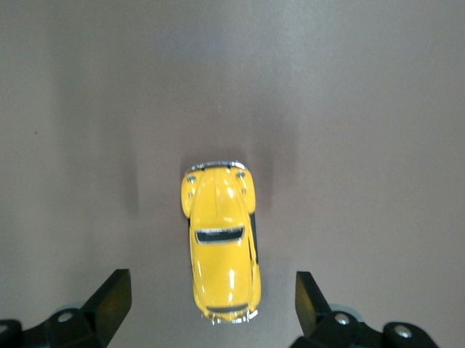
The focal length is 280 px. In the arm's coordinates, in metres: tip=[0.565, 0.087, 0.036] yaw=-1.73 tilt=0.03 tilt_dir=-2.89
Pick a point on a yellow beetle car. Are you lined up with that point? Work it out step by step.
Yellow beetle car: at (216, 188)
Where the gripper would land: (215, 275)
Offset right in the picture ≈ 0.001 m
Offset up in the picture ≈ 0.050 m
Picture right, in the arm's axes = (cos(yaw), sin(yaw)) = (cos(-1.73), sin(-1.73)) = (-0.159, -0.987)
Picture up, in the arm's axes = (-sin(yaw), cos(yaw)) = (0.987, -0.159)
Move = offset right × picture right + offset up × picture up = 0.001 × (-0.159, -0.987) + 0.050 × (0.987, -0.159) = (0.049, -0.009) m
Goal = tip + move = (0.565, 0.087) + (0.049, -0.009) = (0.614, 0.078) m
Length of the move = √(0.049² + (-0.009)²) = 0.050 m
Lined up (within 0.02 m)? 0.050 ≥ 0.02, so no
